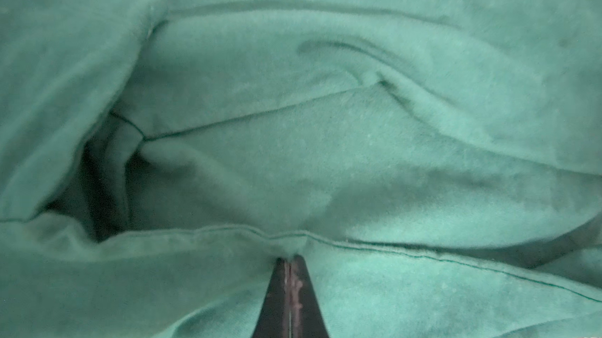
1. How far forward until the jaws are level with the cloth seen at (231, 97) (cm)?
5.0
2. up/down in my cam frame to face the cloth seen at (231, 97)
up
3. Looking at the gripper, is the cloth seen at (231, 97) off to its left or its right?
left
